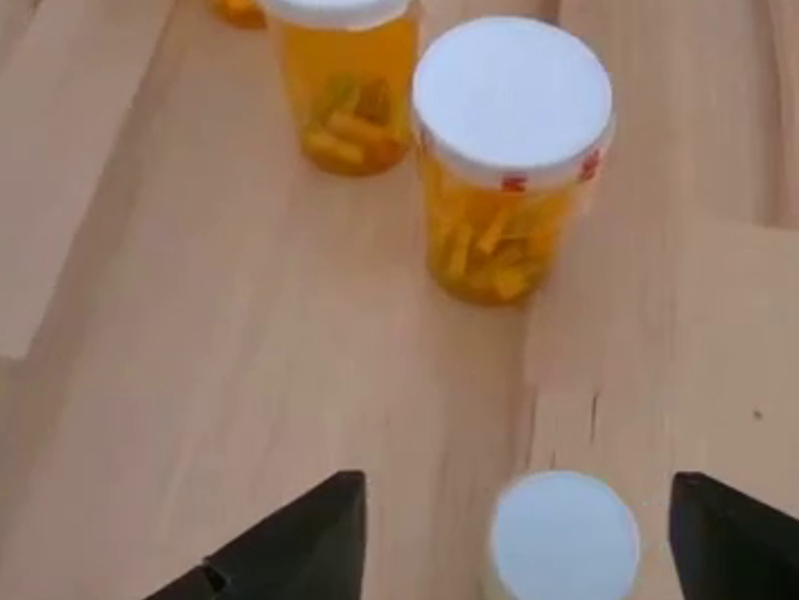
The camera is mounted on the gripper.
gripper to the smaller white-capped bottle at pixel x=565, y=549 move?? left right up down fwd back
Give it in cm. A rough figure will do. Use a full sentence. Along the gripper's own axes, the smaller white-capped bottle at pixel x=565, y=549 is offset from the fingertips by 1 centimetre right, 2 centimetres down and 1 centimetre forward.
